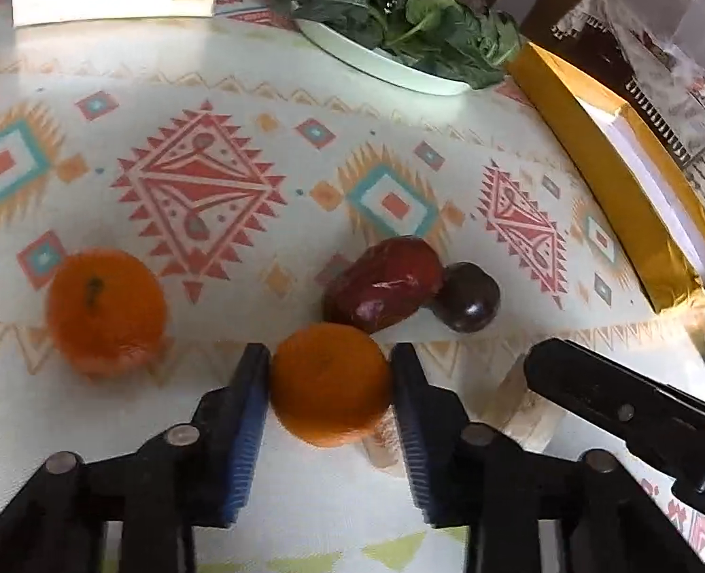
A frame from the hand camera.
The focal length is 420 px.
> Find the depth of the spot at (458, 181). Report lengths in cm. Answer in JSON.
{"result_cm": 23.5}
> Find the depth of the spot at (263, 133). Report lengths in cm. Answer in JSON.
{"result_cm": 19.2}
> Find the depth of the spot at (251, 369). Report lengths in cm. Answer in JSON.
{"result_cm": 10.8}
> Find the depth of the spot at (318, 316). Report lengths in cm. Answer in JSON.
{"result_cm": 15.3}
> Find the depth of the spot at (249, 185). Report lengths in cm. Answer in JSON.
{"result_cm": 17.1}
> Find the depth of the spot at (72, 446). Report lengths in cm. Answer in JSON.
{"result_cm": 9.5}
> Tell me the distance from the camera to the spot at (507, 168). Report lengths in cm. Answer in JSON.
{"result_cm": 26.9}
